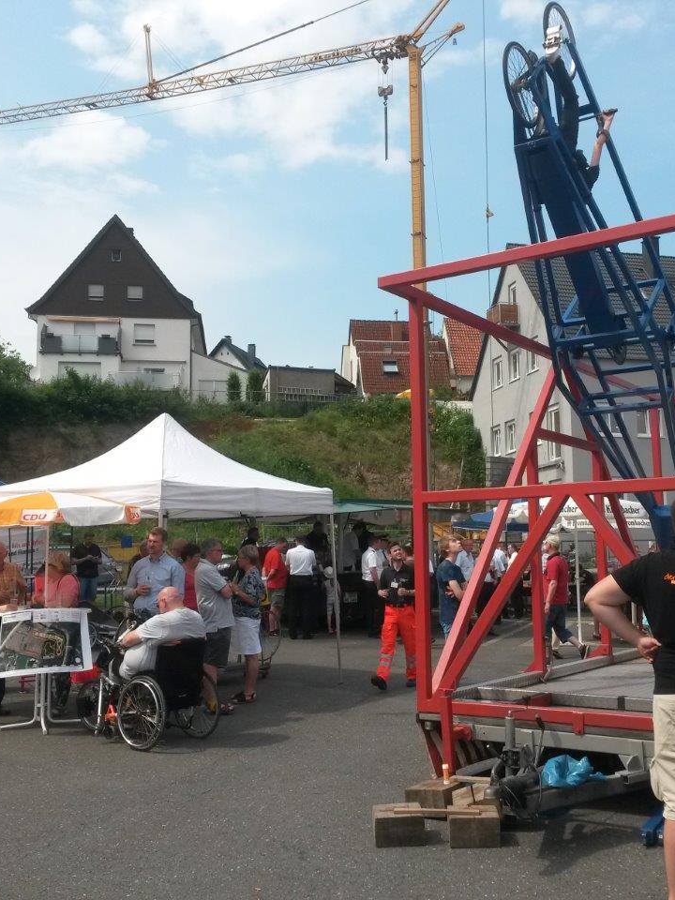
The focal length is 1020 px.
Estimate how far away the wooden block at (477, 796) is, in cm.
550.0
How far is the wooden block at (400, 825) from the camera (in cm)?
531.6
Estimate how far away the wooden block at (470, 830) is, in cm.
523.4
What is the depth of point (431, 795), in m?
5.566
